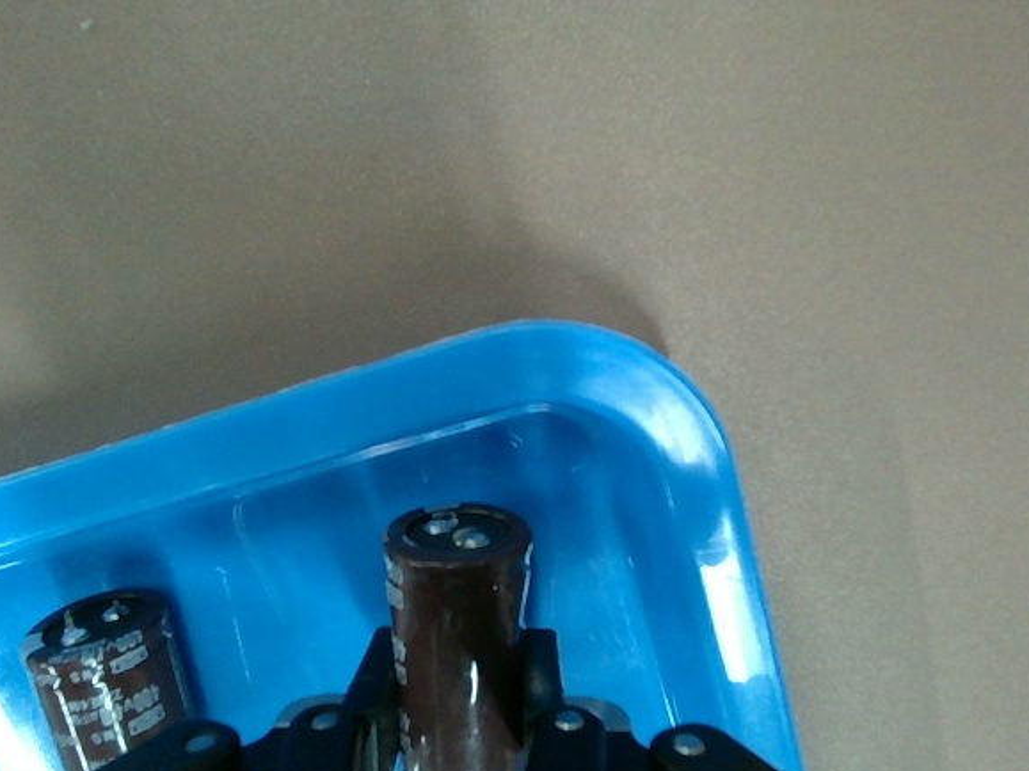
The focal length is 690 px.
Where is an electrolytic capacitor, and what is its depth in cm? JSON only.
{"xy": [457, 668], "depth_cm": 12.6}
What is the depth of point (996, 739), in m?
0.178
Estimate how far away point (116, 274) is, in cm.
14.9
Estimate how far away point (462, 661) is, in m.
0.125
